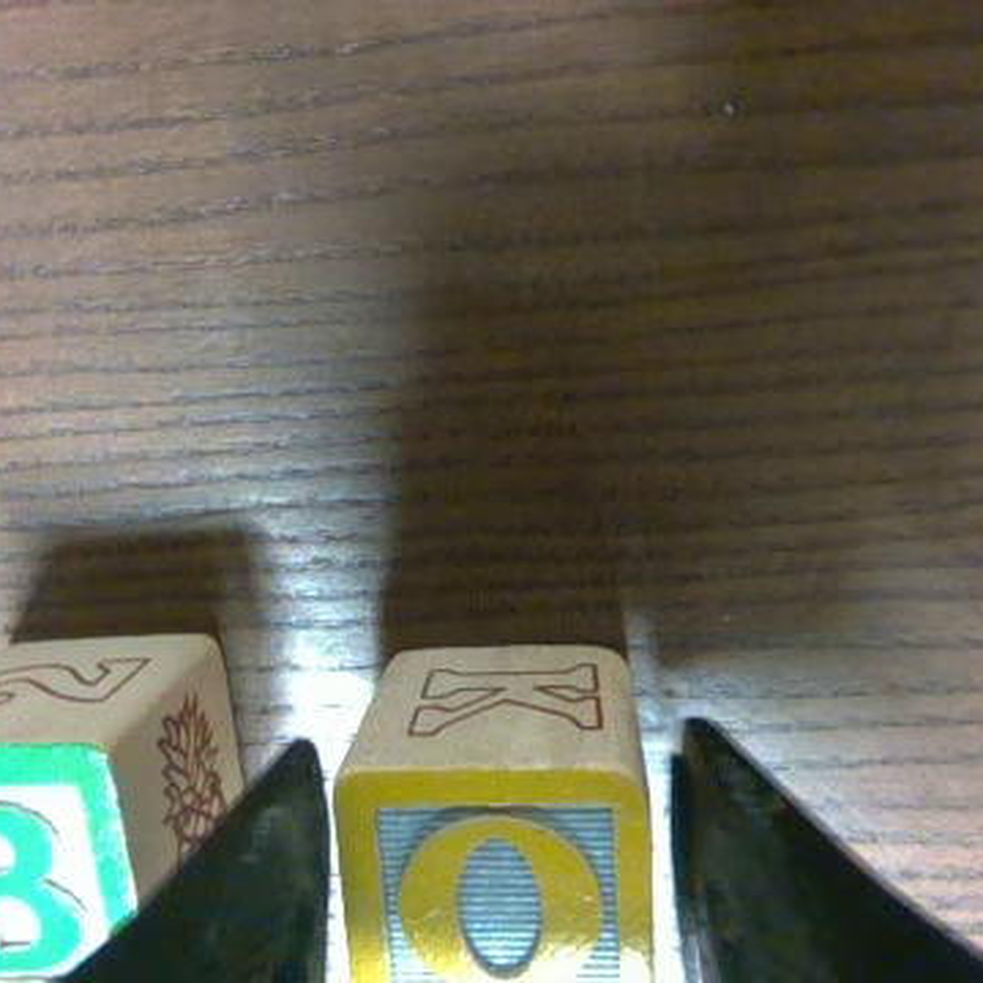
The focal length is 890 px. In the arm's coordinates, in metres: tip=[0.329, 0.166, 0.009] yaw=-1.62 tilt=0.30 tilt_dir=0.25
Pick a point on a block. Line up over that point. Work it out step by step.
Block: at (492, 779)
Spot straight below the gripper: (478, 812)
Offset right in the image ≈ 0.002 m
Offset up in the image ≈ 0.011 m
Image right, in the arm's axes = (cos(yaw), sin(yaw)) = (cos(-1.62), sin(-1.62)) = (-0.049, -0.999)
Image up, in the arm's axes = (-sin(yaw), cos(yaw)) = (0.999, -0.049)
Move = offset right · image right + offset up · image up = 0.002 · (-0.049, -0.999) + 0.011 · (0.999, -0.049) = (0.011, -0.003) m
Target = tip + move = (0.329, 0.166) + (0.011, -0.003) = (0.340, 0.163) m
Length of the move = √(0.011² + (-0.003)²) = 0.011 m
Lined up to begin with (within 0.02 m)? 0.011 < 0.02, so yes
